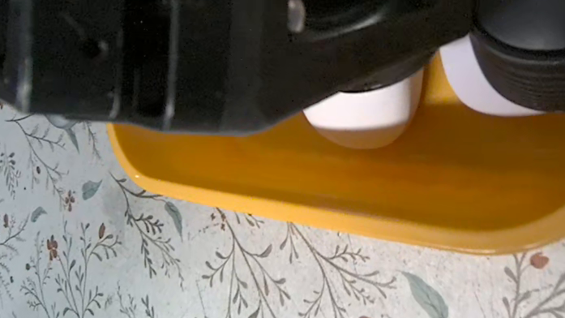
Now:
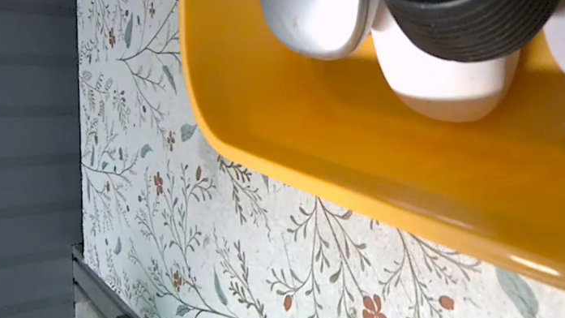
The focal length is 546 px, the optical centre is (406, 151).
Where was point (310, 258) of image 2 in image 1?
[227, 301]
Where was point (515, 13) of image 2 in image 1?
[417, 45]
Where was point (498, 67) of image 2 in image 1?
[403, 95]
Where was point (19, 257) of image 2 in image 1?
out of view
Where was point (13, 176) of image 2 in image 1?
out of view
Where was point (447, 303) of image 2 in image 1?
out of view
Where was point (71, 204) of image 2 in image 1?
out of view
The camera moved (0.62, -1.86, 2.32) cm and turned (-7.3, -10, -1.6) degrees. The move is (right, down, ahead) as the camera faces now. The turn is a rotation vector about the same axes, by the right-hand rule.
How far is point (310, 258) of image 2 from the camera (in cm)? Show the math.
Same point in image 1: (227, 301)
Lens distortion: small, but non-square pixels can throw off triangulation
Depth ≈ 29.9 cm
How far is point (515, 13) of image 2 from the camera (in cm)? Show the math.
Same point in image 1: (417, 45)
Lens distortion: small, but non-square pixels can throw off triangulation
Depth ≈ 13.7 cm
